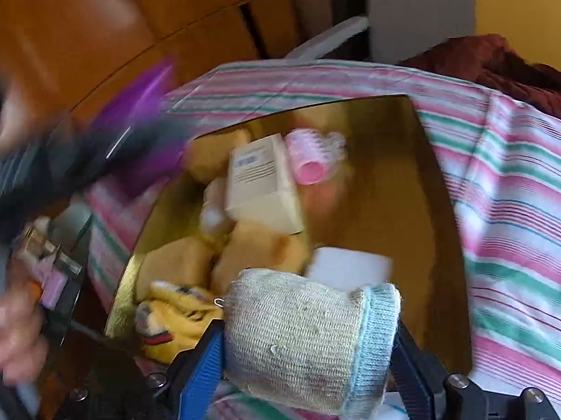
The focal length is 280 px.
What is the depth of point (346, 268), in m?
0.201
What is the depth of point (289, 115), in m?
0.305
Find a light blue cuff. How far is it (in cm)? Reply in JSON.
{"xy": [377, 348], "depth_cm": 9.8}
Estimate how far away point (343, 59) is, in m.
0.879
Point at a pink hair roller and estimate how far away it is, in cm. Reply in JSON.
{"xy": [313, 156], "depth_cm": 27.6}
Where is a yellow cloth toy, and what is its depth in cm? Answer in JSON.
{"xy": [174, 318], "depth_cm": 18.8}
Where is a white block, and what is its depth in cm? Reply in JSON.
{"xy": [350, 267], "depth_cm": 20.0}
